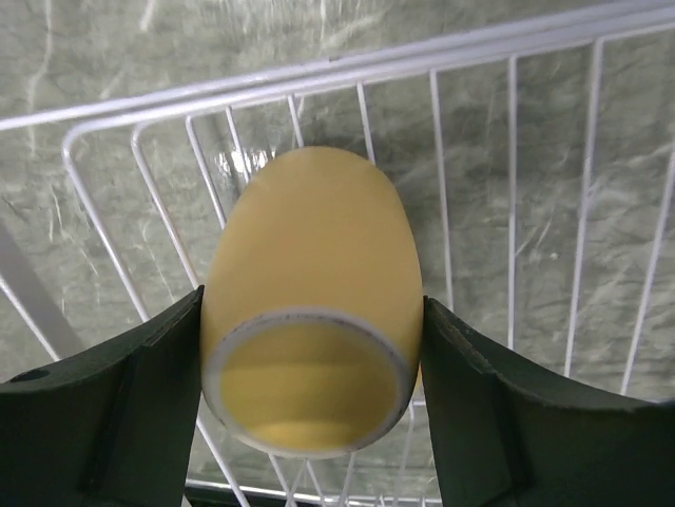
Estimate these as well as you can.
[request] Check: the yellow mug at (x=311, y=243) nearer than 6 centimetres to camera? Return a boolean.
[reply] False
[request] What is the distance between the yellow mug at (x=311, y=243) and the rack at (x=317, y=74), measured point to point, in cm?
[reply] That's roughly 10.7 centimetres.
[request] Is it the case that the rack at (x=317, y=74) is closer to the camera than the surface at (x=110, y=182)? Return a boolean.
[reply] True
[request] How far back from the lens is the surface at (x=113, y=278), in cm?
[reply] The surface at (x=113, y=278) sits about 26.9 centimetres away.
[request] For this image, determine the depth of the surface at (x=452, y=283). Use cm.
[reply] That's 23.4 centimetres.
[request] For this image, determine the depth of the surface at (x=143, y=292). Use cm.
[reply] The depth is 27.1 centimetres.
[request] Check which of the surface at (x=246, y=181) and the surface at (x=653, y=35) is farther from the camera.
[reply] The surface at (x=246, y=181), I'd say.
